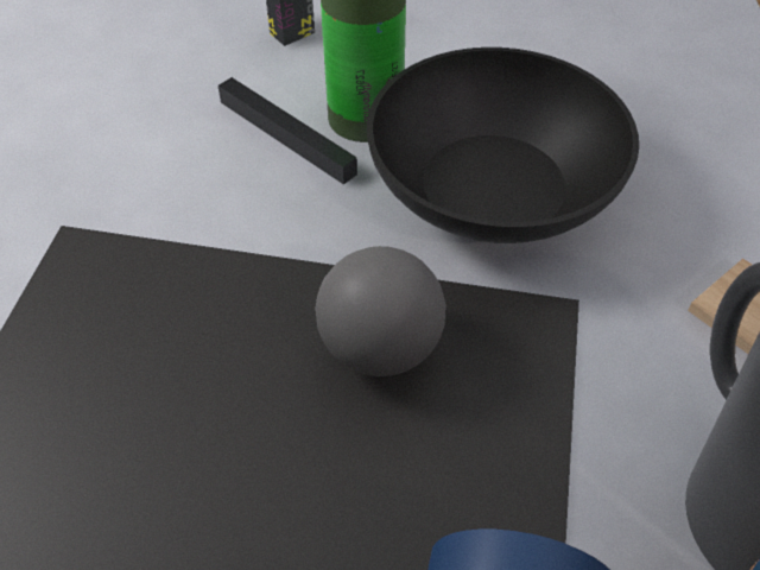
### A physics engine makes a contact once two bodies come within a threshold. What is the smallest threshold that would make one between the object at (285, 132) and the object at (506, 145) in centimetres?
2.0 cm

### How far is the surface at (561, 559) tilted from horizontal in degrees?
14°

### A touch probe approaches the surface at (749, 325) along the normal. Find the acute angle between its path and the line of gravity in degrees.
0°

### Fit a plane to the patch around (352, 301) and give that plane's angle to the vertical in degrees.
53°

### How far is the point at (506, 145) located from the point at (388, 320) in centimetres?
16.9 cm

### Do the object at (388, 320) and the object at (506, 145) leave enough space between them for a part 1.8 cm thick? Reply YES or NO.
YES

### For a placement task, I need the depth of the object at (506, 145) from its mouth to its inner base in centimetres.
3.7 cm

